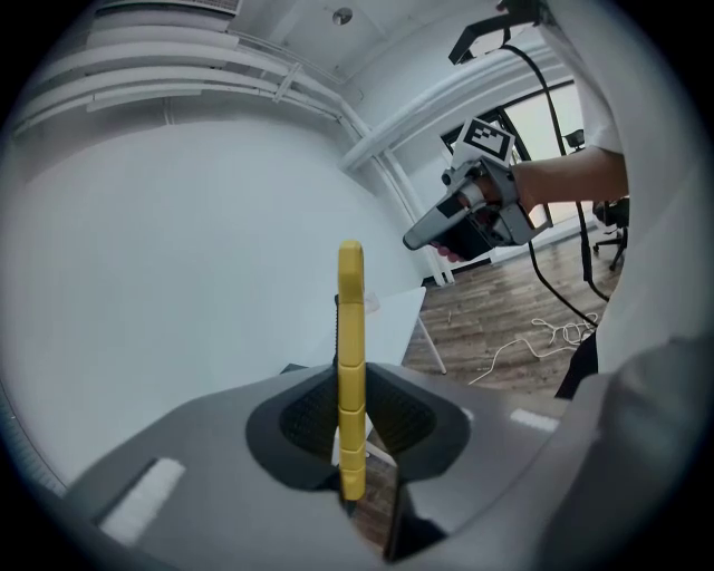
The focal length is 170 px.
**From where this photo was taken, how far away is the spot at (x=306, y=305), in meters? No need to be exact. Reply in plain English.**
The depth of the spot at (x=306, y=305) is 0.90 m.

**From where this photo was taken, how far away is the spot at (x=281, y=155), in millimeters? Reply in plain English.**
The estimated depth of the spot at (x=281, y=155) from the camera is 1032 mm.

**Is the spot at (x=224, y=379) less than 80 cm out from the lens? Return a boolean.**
True

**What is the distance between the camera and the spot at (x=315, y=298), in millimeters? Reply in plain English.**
The spot at (x=315, y=298) is at a depth of 953 mm.

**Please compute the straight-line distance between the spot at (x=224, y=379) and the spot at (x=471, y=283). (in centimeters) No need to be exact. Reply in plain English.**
Straight-line distance, the spot at (x=224, y=379) to the spot at (x=471, y=283): 209 cm.

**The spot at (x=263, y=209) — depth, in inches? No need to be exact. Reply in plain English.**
The distance from the camera to the spot at (x=263, y=209) is 33 in.

